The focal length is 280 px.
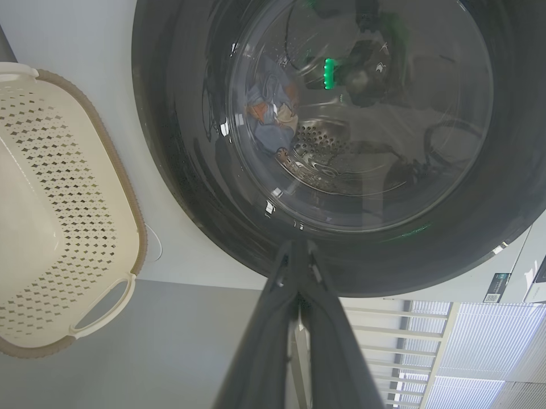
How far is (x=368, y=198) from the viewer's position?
1.136 feet

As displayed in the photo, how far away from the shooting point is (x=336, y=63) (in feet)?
0.94

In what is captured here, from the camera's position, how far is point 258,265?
1.276ft

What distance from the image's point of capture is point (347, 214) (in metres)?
0.36

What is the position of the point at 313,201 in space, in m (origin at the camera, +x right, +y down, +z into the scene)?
(0.057, -0.003, 0.372)

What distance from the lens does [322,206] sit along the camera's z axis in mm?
370

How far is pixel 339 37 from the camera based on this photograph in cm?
27.5

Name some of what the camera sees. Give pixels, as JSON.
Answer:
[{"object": "cream basket", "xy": [28, 199]}, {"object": "light-blue printed clothes", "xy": [267, 110]}]

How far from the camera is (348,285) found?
373 millimetres

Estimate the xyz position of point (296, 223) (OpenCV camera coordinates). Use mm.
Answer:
(34, 26, 376)

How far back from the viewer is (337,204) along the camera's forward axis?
14.30 inches
